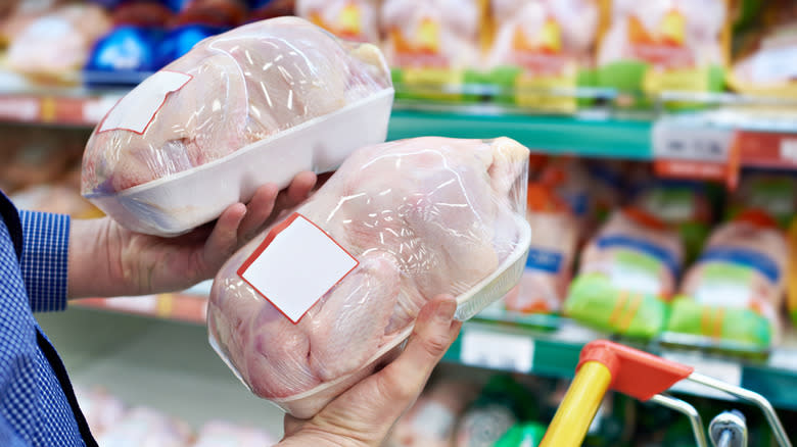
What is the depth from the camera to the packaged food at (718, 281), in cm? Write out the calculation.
Edges: (750, 209), (749, 351)
True size across the view ≈ 25.4 cm
Apparent size = √((750 − 749)² + (351 − 209)²) = 142 px
Focal length ≈ 680 px
Distance = focal length × true size / apparent size = 680 × 25.4 / 142 = 121.6 cm
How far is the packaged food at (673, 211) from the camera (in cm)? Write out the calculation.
Edges: (641, 185), (699, 252)
True size across the view ≈ 18.4 cm
Apparent size = √((699 − 641)² + (252 − 185)²) = 89 px
Distance = focal length × true size / apparent size = 680 × 18.4 / 89 = 140.6 cm
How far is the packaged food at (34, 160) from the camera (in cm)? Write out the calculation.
Edges: (0, 159), (67, 159)
True size across the view ≈ 19.3 cm
Apparent size = 67 − 0 = 67 px
Distance = focal length × true size / apparent size = 680 × 19.3 / 67 = 195.9 cm
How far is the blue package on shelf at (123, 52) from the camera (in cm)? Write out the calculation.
Edges: (87, 57), (160, 57)
True size across the view ≈ 17.3 cm
Apparent size = 160 − 87 = 73 px
Distance = focal length × true size / apparent size = 680 × 17.3 / 73 = 161.2 cm
